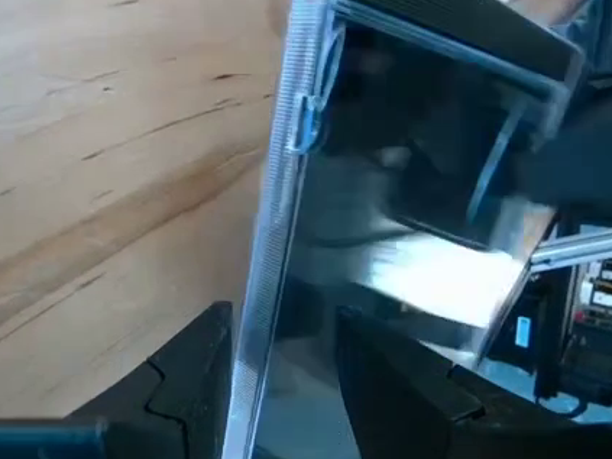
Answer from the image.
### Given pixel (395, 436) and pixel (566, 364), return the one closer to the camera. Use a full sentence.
Of pixel (395, 436) and pixel (566, 364), the camera is closer to pixel (395, 436).

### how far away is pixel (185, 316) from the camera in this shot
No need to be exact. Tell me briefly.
Pixel (185, 316) sits 0.12 meters from the camera.

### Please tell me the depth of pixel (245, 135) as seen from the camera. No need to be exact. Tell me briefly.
The image puts pixel (245, 135) at a depth of 0.12 meters.

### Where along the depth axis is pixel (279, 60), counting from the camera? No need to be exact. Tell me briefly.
The range from the camera to pixel (279, 60) is 0.13 meters.

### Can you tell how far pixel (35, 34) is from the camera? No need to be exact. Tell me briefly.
Pixel (35, 34) is at a depth of 0.08 meters.

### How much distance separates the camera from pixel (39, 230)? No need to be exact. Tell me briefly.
Pixel (39, 230) is at a depth of 0.08 meters.

